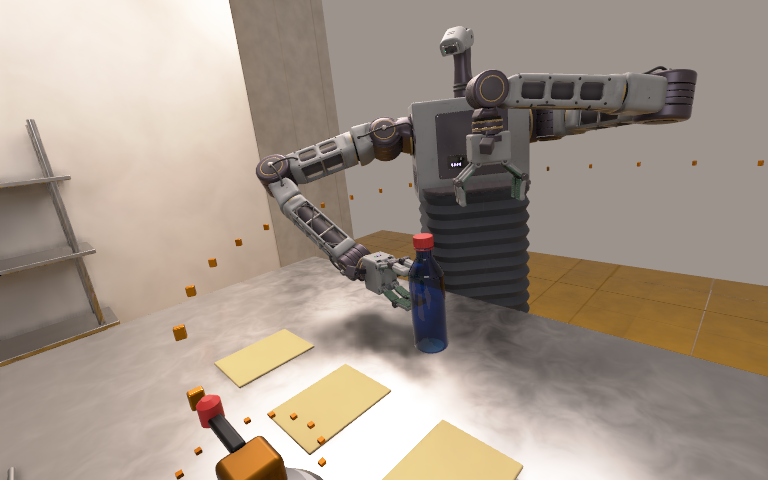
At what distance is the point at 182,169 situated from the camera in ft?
7.704

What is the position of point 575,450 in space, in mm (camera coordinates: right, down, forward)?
(238, 261, 452)

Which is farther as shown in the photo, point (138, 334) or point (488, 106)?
point (138, 334)

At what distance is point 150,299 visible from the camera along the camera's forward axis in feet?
7.578

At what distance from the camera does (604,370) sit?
1.922 ft

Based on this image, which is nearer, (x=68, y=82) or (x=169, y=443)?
(x=169, y=443)

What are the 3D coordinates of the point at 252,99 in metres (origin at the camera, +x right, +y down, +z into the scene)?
(-1.130, -1.208, 3.130)

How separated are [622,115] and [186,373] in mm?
1099

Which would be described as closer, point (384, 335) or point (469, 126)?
point (384, 335)

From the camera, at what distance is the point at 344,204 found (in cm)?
397.2

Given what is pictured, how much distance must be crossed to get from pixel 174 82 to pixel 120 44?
0.999 feet

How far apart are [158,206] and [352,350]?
210.6 centimetres

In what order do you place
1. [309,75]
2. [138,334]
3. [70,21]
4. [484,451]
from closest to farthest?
[484,451], [138,334], [70,21], [309,75]

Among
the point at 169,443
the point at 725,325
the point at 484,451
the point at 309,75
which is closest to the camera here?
the point at 484,451

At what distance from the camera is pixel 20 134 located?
5.966ft

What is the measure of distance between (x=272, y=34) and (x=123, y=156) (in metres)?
1.771

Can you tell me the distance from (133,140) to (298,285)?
177.3 cm

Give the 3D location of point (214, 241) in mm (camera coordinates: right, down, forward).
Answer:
(-1184, 10, 2544)

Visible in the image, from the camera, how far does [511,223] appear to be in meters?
1.045

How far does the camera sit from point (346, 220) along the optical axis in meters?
4.019

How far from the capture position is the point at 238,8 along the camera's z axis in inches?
116.55

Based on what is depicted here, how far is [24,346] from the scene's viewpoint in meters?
1.760

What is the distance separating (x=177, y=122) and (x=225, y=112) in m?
0.321
